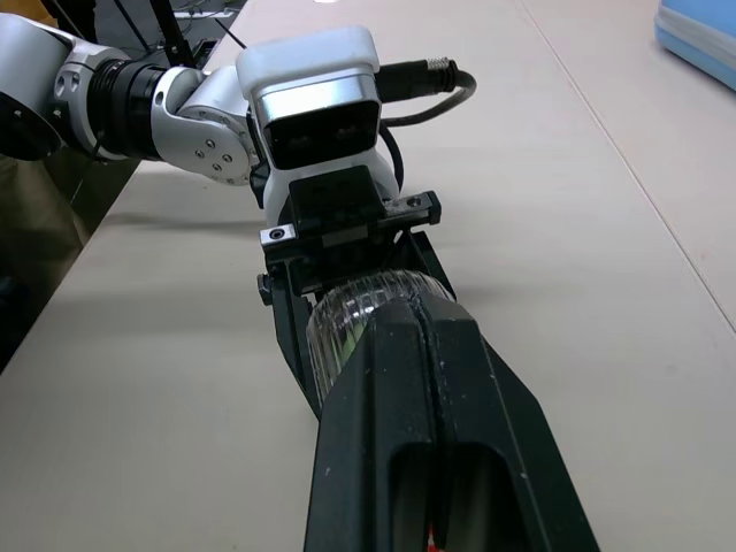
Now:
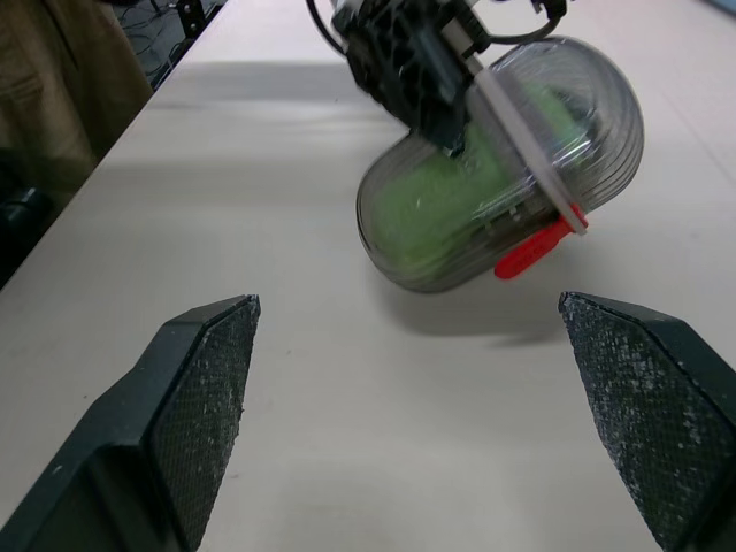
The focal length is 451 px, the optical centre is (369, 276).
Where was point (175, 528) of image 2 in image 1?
on the gripper
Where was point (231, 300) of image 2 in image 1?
on the gripper
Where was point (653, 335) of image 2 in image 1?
on the gripper
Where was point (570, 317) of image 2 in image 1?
on the gripper
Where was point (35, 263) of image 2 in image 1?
out of view
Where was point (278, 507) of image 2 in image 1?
out of view
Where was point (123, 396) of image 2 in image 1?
on the gripper
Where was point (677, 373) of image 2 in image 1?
on the gripper
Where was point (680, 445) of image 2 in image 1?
on the gripper
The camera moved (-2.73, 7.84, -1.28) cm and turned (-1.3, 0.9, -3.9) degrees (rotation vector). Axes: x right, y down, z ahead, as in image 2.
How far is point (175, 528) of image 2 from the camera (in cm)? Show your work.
Match in image 1: it moves with the camera, so can't triangulate
Depth ≈ 6.3 cm
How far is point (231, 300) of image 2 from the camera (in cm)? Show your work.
Match in image 1: it moves with the camera, so can't triangulate
Depth ≈ 9.4 cm
